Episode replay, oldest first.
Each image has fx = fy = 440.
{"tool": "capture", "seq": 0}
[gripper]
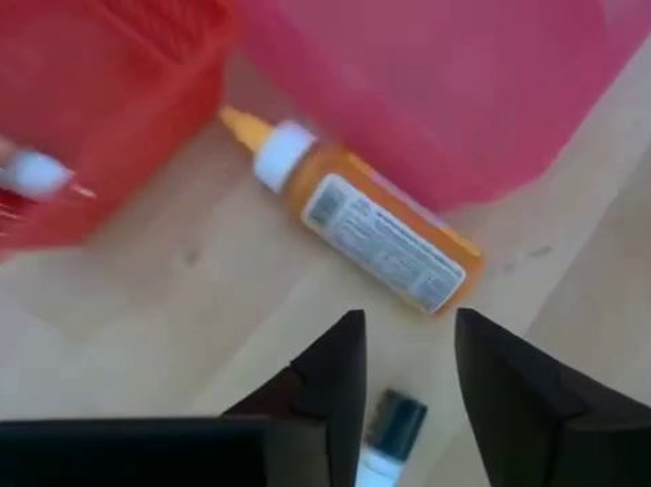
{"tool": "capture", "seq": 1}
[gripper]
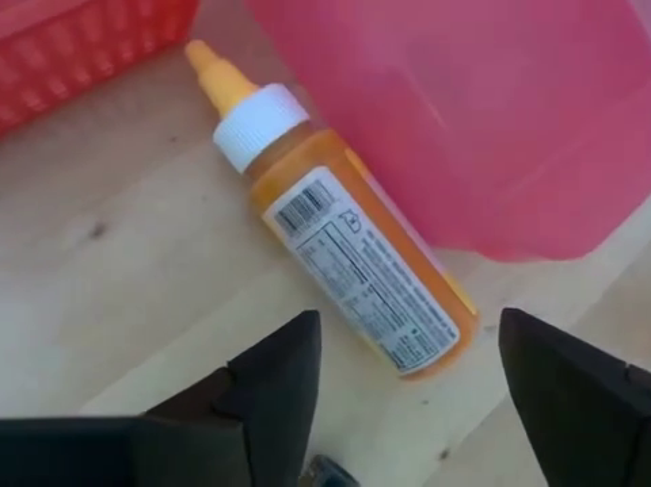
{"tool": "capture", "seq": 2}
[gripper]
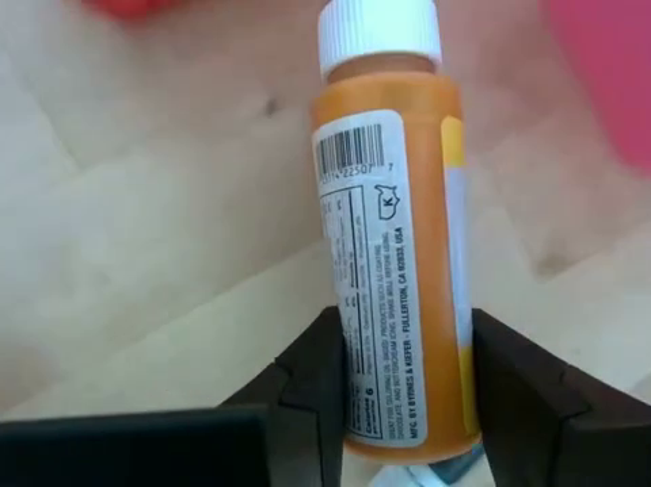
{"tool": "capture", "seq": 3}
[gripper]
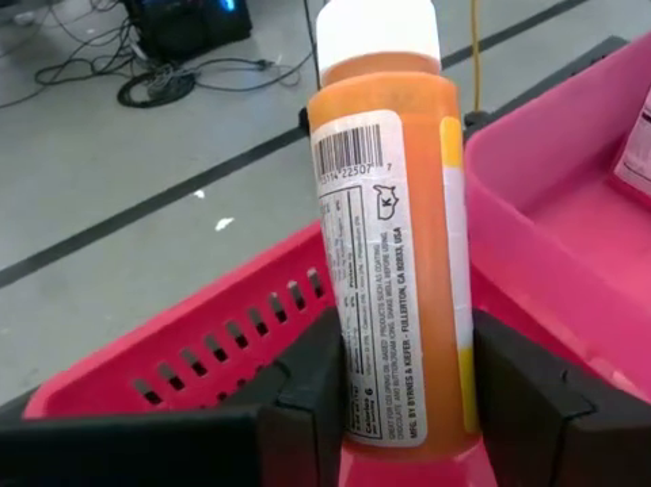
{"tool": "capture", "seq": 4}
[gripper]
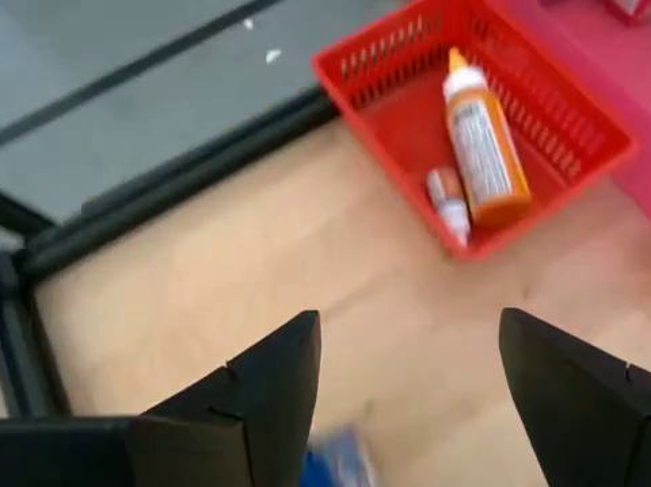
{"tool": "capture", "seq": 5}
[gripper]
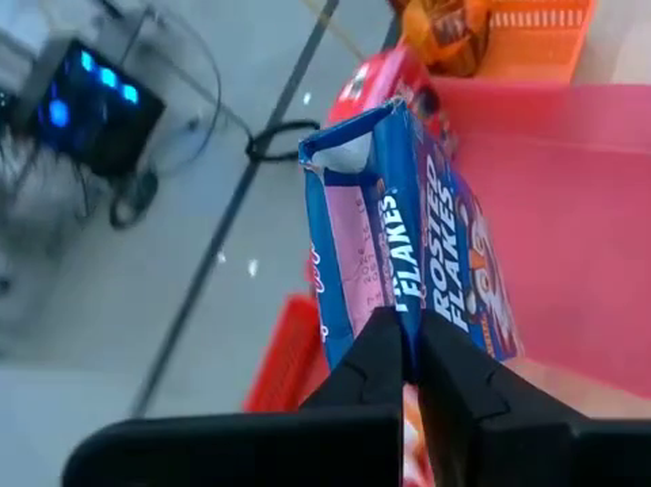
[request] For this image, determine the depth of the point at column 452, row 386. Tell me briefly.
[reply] 2.7 inches or so.
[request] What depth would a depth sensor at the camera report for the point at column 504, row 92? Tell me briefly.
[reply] 12.5 inches or so.
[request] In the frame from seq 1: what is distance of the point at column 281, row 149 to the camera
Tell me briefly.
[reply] Somewhere near 5.0 inches.
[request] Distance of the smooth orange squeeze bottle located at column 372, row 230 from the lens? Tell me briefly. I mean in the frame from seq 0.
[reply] Roughly 6.5 inches from the viewpoint.
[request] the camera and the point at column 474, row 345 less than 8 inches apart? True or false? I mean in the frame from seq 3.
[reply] true
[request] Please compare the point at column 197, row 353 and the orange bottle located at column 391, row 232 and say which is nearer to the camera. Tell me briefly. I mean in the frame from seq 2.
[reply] The nearer one is the orange bottle located at column 391, row 232.
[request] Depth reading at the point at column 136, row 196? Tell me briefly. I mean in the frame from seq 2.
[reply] The camera is 4.9 inches from the point at column 136, row 196.
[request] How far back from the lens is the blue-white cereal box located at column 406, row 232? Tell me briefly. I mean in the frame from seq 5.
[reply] The camera is 3.9 inches from the blue-white cereal box located at column 406, row 232.
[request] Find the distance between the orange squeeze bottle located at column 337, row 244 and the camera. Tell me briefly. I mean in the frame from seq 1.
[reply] Close to 4.9 inches.
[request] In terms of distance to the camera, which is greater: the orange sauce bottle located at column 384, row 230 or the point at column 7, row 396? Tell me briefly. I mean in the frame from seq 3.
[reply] That would be the point at column 7, row 396.
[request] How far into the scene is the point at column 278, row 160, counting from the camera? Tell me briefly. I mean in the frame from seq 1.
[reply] The depth is 5.1 inches.
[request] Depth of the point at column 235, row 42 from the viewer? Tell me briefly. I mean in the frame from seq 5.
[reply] Around 85.5 inches.
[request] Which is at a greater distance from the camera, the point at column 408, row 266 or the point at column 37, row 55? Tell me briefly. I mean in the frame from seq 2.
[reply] That's the point at column 37, row 55.
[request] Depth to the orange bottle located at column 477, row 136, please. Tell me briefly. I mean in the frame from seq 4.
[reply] Roughly 9.6 inches from the viewpoint.
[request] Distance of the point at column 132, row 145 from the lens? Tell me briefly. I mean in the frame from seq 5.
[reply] It's about 87.5 inches away.
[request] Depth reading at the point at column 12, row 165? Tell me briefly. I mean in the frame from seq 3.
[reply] About 66.7 inches from the camera.
